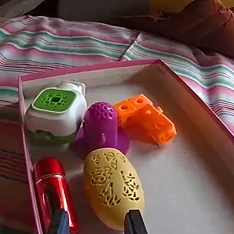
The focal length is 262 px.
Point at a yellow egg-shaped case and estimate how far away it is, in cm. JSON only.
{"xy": [114, 187], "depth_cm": 18.6}
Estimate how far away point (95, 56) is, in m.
0.39
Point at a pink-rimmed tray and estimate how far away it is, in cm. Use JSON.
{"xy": [210, 205], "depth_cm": 20.7}
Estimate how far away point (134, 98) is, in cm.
27.4
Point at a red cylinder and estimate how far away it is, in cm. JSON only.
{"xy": [54, 191], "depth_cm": 19.0}
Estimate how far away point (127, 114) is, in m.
0.26
